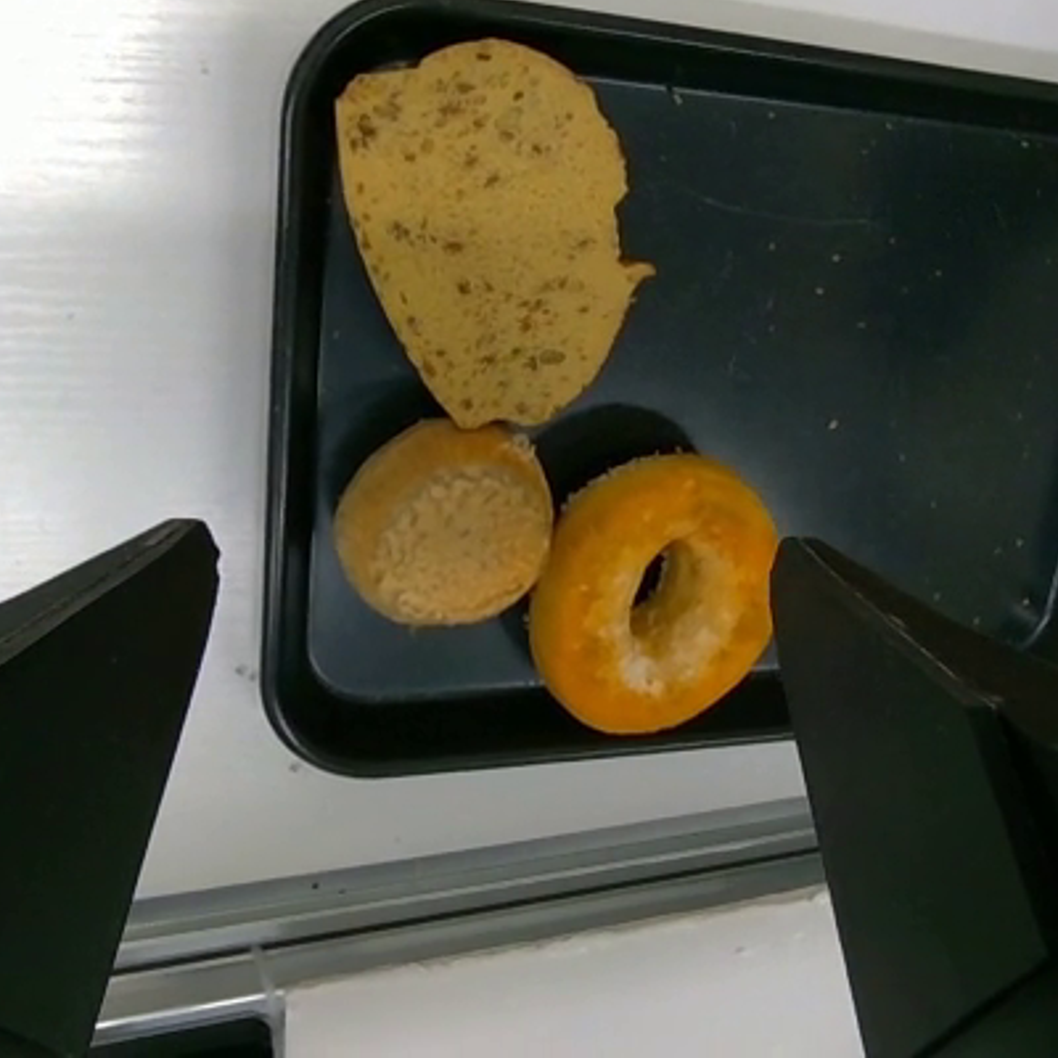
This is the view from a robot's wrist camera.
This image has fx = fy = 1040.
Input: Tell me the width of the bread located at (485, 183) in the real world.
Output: roughly 7.8 cm
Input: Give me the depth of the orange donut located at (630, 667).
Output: roughly 34.2 cm
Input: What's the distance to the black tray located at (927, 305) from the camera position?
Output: roughly 37.7 cm
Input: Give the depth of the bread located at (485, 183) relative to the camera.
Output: roughly 29.2 cm
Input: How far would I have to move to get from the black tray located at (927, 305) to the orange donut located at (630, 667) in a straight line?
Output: roughly 17.0 cm
